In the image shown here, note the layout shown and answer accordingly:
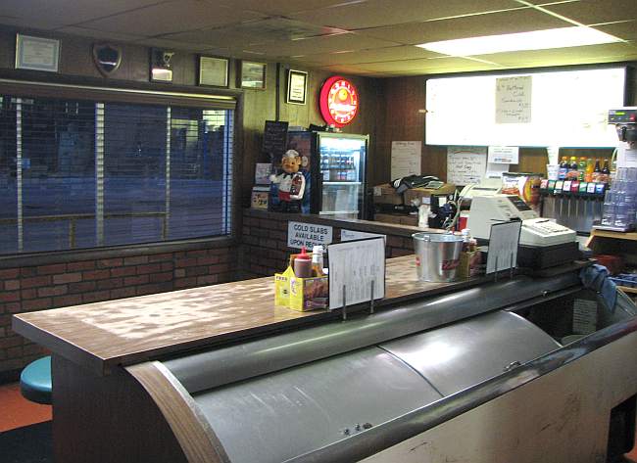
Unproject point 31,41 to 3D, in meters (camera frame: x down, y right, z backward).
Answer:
(-1.30, -1.96, -4.66)

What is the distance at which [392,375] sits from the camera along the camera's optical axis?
2211 millimetres

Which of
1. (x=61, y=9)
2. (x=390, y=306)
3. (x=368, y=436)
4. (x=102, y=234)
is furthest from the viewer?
(x=102, y=234)

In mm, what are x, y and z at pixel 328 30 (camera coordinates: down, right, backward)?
(-1327, 68, -4504)

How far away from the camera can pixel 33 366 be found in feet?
9.75

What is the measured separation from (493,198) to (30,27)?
10.8 feet

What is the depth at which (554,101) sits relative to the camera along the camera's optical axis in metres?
6.02

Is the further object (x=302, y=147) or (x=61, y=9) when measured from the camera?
(x=302, y=147)

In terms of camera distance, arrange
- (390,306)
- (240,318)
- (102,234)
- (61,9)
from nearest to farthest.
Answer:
(240,318) < (390,306) < (61,9) < (102,234)

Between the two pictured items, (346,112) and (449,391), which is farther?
(346,112)

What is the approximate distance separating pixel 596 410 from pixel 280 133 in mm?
3954

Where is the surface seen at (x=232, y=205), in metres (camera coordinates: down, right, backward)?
(-0.24, -0.78, -6.20)

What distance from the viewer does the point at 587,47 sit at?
494cm

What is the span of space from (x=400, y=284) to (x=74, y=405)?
1340 mm

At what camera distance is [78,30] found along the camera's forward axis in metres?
4.68

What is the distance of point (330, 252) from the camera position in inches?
85.8

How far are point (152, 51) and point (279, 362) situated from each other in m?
3.98

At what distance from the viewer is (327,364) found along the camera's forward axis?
215 cm

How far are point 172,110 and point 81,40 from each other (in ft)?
3.23

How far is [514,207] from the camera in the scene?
3445 mm

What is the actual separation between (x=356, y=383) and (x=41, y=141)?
3.71 m

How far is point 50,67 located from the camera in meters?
4.78

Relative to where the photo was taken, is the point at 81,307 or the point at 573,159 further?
the point at 573,159
